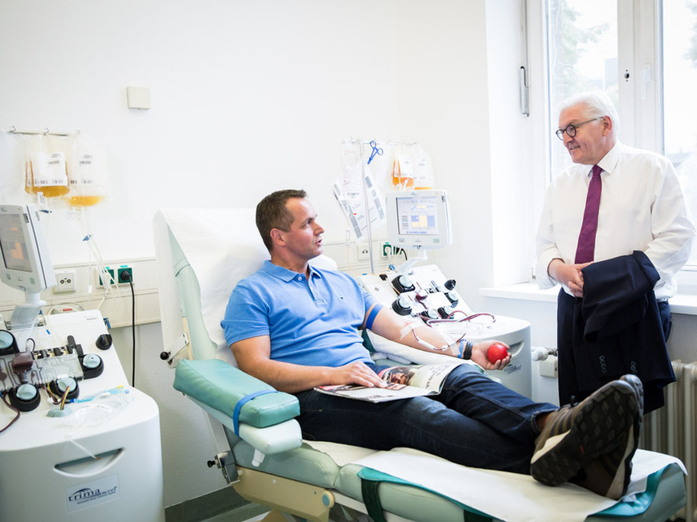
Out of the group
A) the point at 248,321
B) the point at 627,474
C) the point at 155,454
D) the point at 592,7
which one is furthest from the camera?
the point at 592,7

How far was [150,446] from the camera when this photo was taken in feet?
4.61

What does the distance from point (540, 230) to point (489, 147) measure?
75cm

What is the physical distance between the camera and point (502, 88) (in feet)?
9.16

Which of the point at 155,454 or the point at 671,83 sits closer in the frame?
the point at 155,454

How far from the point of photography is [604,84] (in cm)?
253

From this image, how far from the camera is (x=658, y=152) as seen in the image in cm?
233

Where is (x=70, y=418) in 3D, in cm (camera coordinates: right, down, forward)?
(-69, 39, 139)

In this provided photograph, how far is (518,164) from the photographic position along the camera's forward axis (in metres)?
2.90

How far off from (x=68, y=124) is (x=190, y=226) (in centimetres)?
65

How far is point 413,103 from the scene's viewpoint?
122 inches

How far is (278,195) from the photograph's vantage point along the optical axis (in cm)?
202

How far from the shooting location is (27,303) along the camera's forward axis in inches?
63.6

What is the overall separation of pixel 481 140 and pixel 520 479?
189 cm

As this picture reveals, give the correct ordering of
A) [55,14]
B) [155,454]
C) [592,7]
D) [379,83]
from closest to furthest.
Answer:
[155,454], [55,14], [592,7], [379,83]

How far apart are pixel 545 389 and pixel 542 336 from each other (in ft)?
0.78

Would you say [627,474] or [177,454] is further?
[177,454]

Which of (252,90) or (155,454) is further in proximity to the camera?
(252,90)

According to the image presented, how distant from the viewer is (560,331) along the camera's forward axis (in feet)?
6.66

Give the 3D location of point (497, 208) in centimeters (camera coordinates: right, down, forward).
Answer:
(73, -26, 279)

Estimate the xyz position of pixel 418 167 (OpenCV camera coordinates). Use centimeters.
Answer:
(35, -47, 285)

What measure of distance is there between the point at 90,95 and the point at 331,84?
1.18 m

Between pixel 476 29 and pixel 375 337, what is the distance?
5.41 ft
